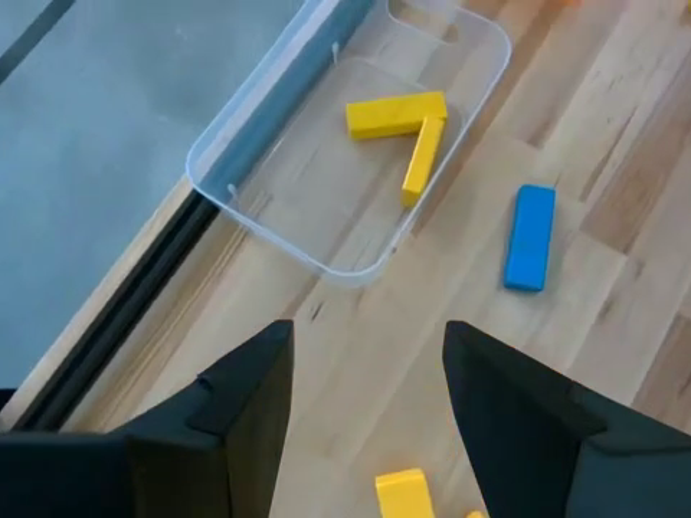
gripper-frame offset to the yellow bar located at (432, 130) in inches? Roughly is fine. Just the number. Count right and down and forward as positive.
Answer: 2, -1, 10
does the yellow block located at (383, 117) fall within 30 inches of gripper tips
Write 1 for yes and 0 for no.
Answer: 1
